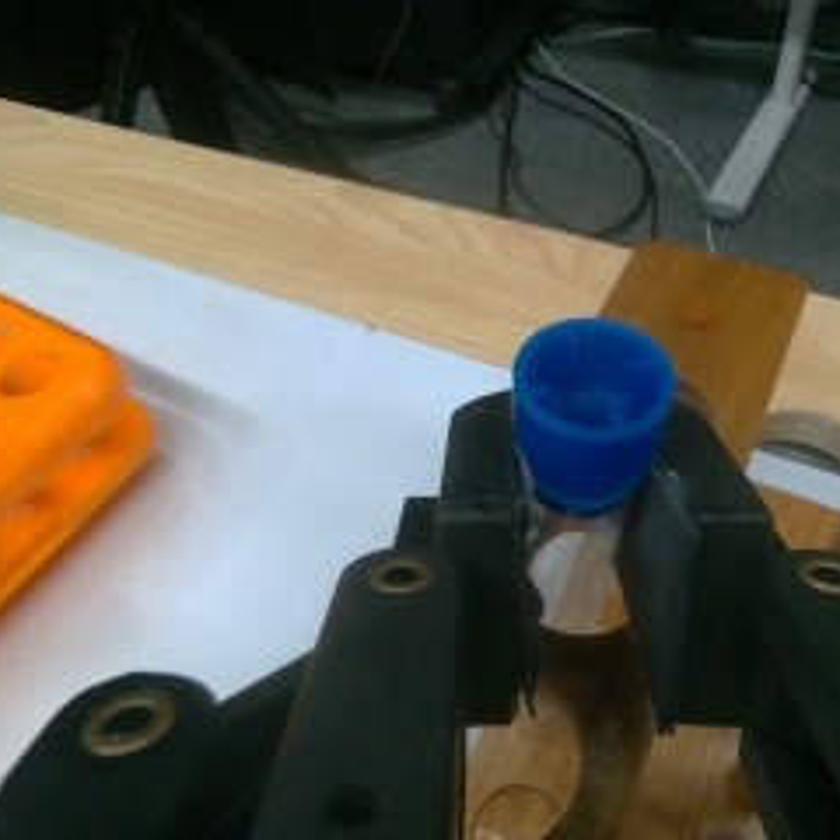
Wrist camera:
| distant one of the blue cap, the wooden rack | wooden rack |
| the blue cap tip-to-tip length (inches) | 0.8 |
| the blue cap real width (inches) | 0.6 |
